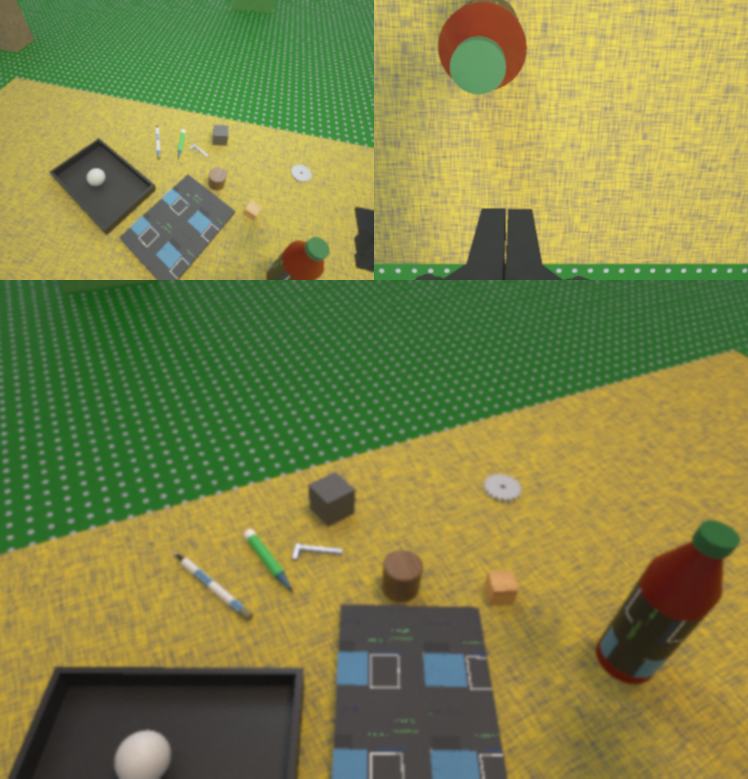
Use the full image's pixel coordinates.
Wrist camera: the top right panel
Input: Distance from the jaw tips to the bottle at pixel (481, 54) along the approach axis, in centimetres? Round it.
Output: The bottle at pixel (481, 54) is 8cm ahead.
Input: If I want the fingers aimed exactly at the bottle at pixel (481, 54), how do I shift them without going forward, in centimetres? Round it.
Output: Just 2cm to the left and 5cm up.
